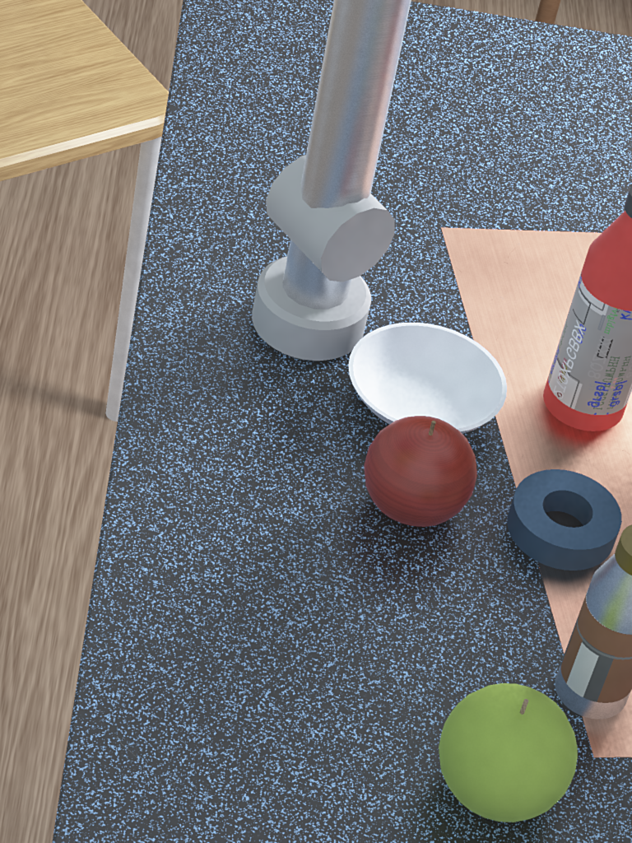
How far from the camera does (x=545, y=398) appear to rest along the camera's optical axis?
1467mm

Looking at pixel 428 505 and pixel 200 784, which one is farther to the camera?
pixel 428 505

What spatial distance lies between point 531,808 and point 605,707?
112 millimetres

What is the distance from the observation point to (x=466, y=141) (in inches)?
65.72

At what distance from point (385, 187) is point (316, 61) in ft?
0.517

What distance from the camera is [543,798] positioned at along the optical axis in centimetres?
117.7

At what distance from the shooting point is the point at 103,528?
1323 millimetres

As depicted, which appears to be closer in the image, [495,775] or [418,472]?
[495,775]

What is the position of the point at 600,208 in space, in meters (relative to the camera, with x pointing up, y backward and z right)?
(0.158, -1.635, 0.211)

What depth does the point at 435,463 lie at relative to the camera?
1.324 metres

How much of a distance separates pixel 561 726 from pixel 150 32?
2.264 metres

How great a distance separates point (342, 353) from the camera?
1.462 metres

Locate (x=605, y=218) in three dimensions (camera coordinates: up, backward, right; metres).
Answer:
(0.150, -1.627, 0.213)

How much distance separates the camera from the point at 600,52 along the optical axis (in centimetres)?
178.8

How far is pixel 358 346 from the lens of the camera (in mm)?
1441

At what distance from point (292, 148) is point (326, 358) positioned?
0.234 meters

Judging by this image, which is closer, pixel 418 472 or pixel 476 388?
pixel 418 472

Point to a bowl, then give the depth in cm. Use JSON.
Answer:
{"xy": [427, 375], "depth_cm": 146.3}
